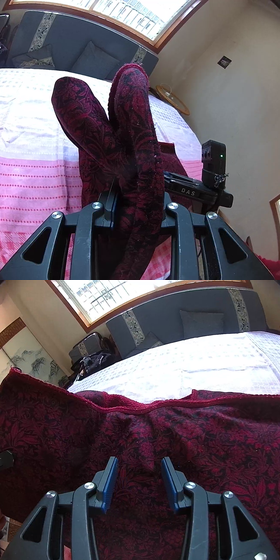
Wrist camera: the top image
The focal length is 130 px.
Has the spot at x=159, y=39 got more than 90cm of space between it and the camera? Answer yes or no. yes
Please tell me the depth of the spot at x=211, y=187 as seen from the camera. 18cm
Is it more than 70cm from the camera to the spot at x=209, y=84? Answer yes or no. yes
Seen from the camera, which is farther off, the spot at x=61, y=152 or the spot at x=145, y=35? the spot at x=145, y=35
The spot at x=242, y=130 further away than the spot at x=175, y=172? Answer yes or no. yes
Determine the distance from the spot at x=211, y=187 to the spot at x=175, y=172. 17cm
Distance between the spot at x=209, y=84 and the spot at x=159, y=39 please 91cm
